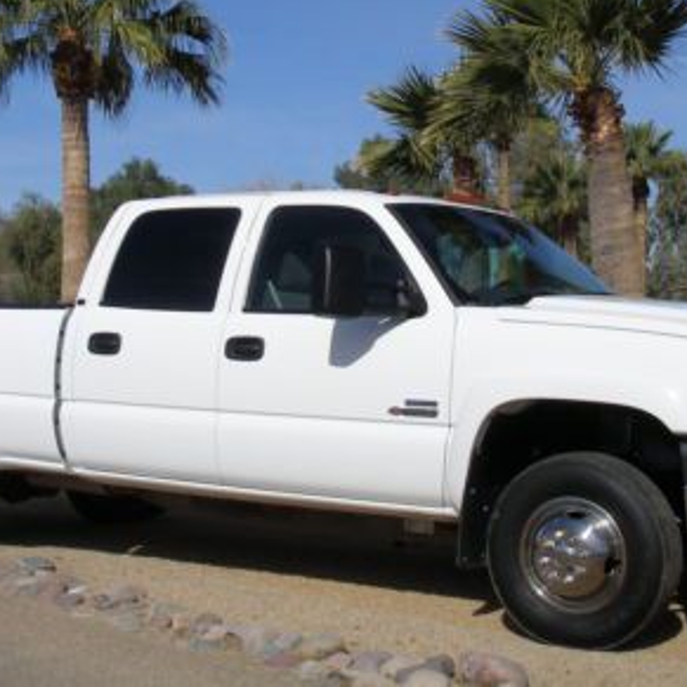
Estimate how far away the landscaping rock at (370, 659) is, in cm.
563.3
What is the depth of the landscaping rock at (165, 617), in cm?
649.6
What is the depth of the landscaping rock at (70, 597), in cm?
696.5
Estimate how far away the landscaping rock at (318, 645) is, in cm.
584.4
